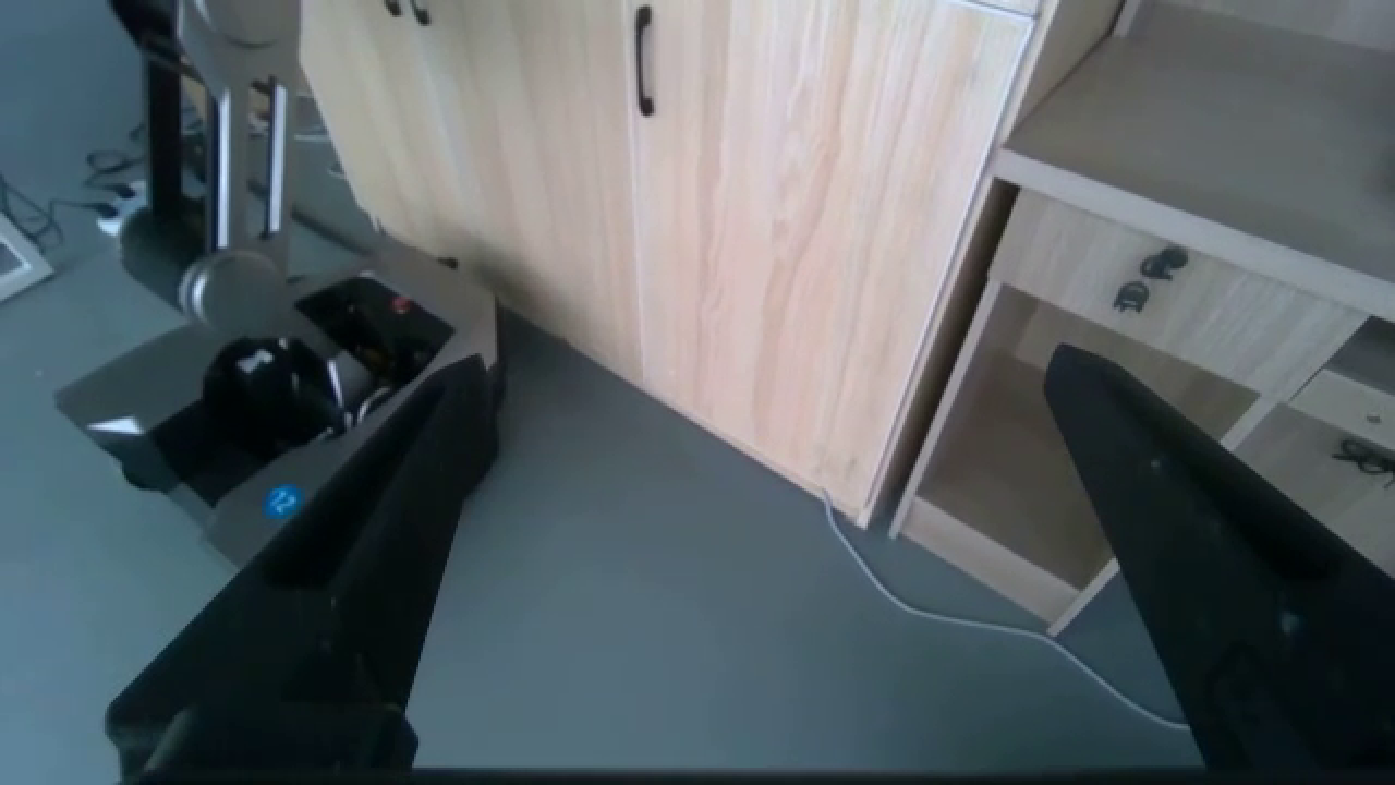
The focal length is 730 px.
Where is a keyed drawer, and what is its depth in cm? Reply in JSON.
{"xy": [1208, 312], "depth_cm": 63.2}
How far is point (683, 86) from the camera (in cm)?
79.3
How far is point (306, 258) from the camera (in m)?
1.423
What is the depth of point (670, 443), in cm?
120.9
